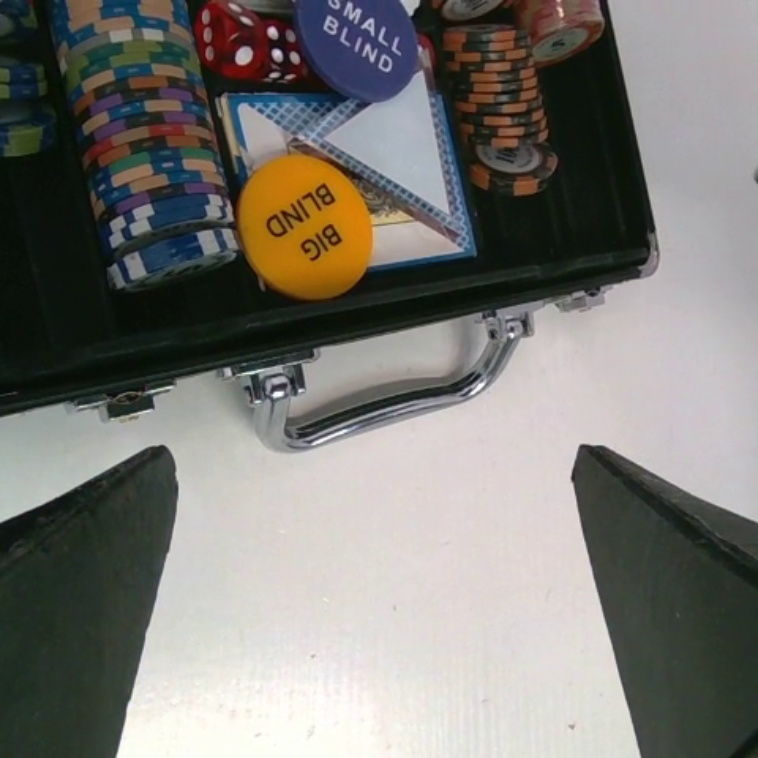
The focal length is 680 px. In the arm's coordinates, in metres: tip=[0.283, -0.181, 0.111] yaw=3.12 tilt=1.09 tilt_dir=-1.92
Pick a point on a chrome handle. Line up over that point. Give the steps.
Chrome handle: at (273, 382)
Going straight down, the gripper lands at: (218, 461)
Offset right in the image: about 0.006 m
Offset up in the image: about 0.025 m
Image right, in the arm's axes = (cos(yaw), sin(yaw)) = (cos(3.12), sin(3.12)) = (-1.000, 0.022)
Image up, in the arm's axes = (-sin(yaw), cos(yaw)) = (-0.022, -1.000)
Move = offset right * image right + offset up * image up = 0.006 * (-1.000, 0.022) + 0.025 * (-0.022, -1.000) = (-0.007, -0.025) m
Target = tip + move = (0.283, -0.181) + (-0.007, -0.025) = (0.276, -0.206) m
Distance to move = sqrt((-0.007)^2 + (-0.025)^2) = 0.026 m
Lined up to begin with (within 0.02 m)? 0.026 >= 0.02, so no
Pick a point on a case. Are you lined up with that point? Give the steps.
Case: at (13, 335)
Going straight down, the gripper lands at: (218, 461)
Offset right in the image: about -0.067 m
Offset up in the image: about 0.038 m
Image right, in the arm's axes = (cos(yaw), sin(yaw)) = (cos(3.12), sin(3.12)) = (-1.000, 0.022)
Image up, in the arm's axes = (-sin(yaw), cos(yaw)) = (-0.022, -1.000)
Move = offset right * image right + offset up * image up = -0.067 * (-1.000, 0.022) + 0.038 * (-0.022, -1.000) = (0.066, -0.039) m
Target = tip + move = (0.283, -0.181) + (0.066, -0.039) = (0.349, -0.220) m
Distance to move = sqrt(0.066^2 + (-0.039)^2) = 0.077 m
Lined up (within 0.02 m)? 0.077 >= 0.02, so no
